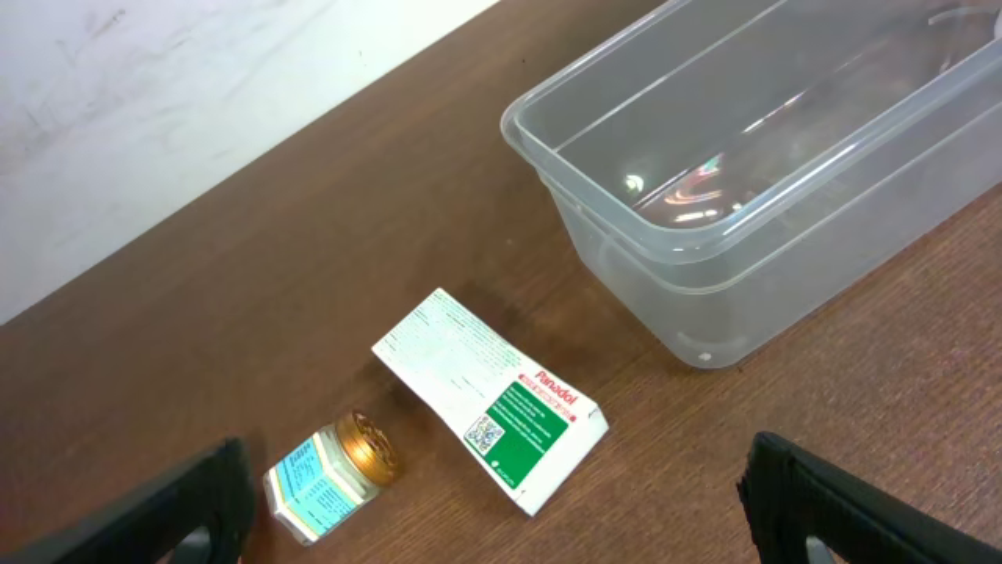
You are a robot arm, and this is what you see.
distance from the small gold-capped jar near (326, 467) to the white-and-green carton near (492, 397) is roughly 7.9 centimetres
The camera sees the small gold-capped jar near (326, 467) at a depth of 22.2 centimetres.
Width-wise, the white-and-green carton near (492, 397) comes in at 4.6 centimetres.
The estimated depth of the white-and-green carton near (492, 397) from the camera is 22.6 centimetres.
